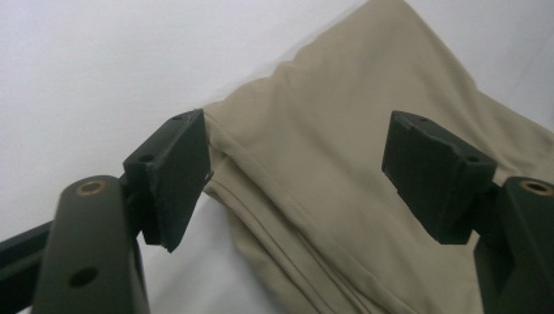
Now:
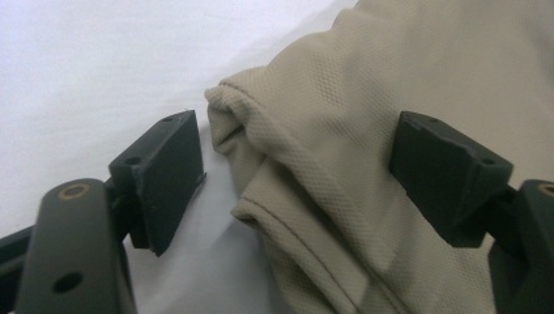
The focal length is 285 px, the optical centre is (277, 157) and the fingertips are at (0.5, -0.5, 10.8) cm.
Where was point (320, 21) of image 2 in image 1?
[266, 70]
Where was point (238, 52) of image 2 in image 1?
[213, 92]
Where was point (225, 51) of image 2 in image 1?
[204, 91]
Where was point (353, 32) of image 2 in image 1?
[281, 75]
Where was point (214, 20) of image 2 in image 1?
[198, 71]
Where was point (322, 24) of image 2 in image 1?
[269, 71]
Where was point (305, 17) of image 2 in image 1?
[257, 67]
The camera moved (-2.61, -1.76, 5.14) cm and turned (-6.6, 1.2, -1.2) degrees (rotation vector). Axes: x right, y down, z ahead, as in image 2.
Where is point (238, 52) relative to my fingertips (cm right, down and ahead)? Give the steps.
Match in image 1: (213, 92)
Lens distortion: small
Without the rotation = (213, 92) rotated by (6.6, -1.2, 1.2) degrees = (206, 54)
Disparity in x = 206 − 238 = -32 px
Pixels from centre = 206 − 277 = -71 px
Depth = (focal length × move right − pixels from centre × move ahead) / disparity = (285 × (-2.61) − (-71) × 5.14) / (-32) = (-743.85 − (-364.94)) / (-32) = -378.91 / (-32) = 11.8 cm
Right of the camera = (x − centre x) × depth / focal length = (238 − 277) × 11.8 / 285 = -1.6 cm
Down from the camera = (y − centre y) × depth / focal length = (52 − 157) × 11.8 / 285 = -4.3 cm
From the fingertips = (right, down, depth) − fingertips = (-1.6, -4.3, 11.8) − (0.5, -0.5, 10.8) = (-2.1, -3.8, 1.0) cm
If I closed now, would that point be between the fingertips? no
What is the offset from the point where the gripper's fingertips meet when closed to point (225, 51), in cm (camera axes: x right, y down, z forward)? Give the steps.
Match in image 1: (204, 91)
Lens distortion: small
Without the rotation = (204, 91) rotated by (6.6, -1.2, 1.2) degrees = (197, 53)
Disparity in x = 197 − 225 = -28 px
Pixels from centre = 197 − 277 = -80 px
Depth = (focal length × move right − pixels from centre × move ahead) / disparity = (285 × (-2.61) − (-80) × 5.14) / (-28) = (-743.85 − (-411.2)) / (-28) = -332.65 / (-28) = 11.9 cm
Right of the camera = (x − centre x) × depth / focal length = (225 − 277) × 11.9 / 285 = -2.2 cm
Down from the camera = (y − centre y) × depth / focal length = (51 − 157) × 11.9 / 285 = -4.4 cm
From the fingertips = (right, down, depth) − fingertips = (-2.2, -4.4, 11.9) − (0.5, -0.5, 10.8) = (-2.7, -3.9, 1.1) cm
If I closed now, would that point be between the fingertips? no
